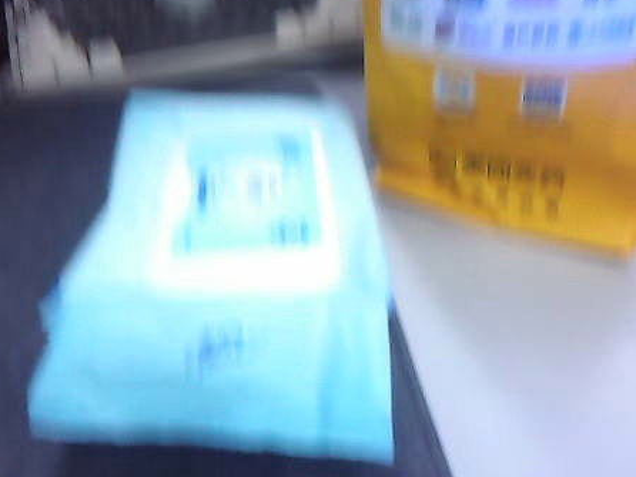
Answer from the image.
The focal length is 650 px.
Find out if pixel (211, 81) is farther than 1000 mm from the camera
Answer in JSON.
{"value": false}

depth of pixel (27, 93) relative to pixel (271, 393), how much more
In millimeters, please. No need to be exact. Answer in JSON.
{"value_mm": 254}

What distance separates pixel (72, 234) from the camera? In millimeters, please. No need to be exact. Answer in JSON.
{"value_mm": 335}

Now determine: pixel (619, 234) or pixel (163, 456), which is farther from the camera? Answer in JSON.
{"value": "pixel (619, 234)"}

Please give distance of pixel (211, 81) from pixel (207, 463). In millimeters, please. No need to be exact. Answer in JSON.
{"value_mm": 348}

